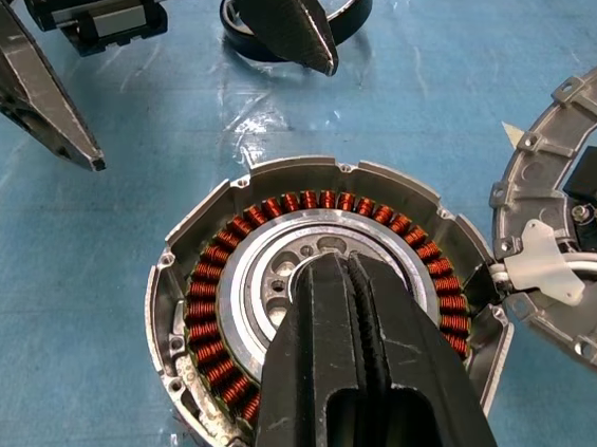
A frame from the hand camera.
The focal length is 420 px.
0.04 meters — is the point at column 370, row 264 closer than that to the camera?
no
What's the range from the camera to the point at column 316, row 132? (in m) A rough figure will do. Use a full sentence.
The distance from the camera to the point at column 316, row 132 comes out to 0.19 meters.
What distance is there between the point at column 206, row 308 and the point at column 537, row 396? (in m) A rough figure will do. Use a full sentence.
The vector from the point at column 206, row 308 to the point at column 537, row 396 has a length of 0.10 meters.
Okay, the point at column 559, row 133 versus the point at column 346, row 302: which one's closer to the camera? Use a full sentence.
Of the two, the point at column 559, row 133 and the point at column 346, row 302, the one nearest the camera is the point at column 346, row 302.
What is the distance between the camera and the point at column 230, row 434? (in m) A rough figure will do. Use a full sentence.
The point at column 230, row 434 appears at a camera distance of 0.10 meters.
Say the depth of the point at column 206, row 308. (in m) A rough figure will do. Use a full sentence.
In camera coordinates, the point at column 206, row 308 has a depth of 0.11 meters.
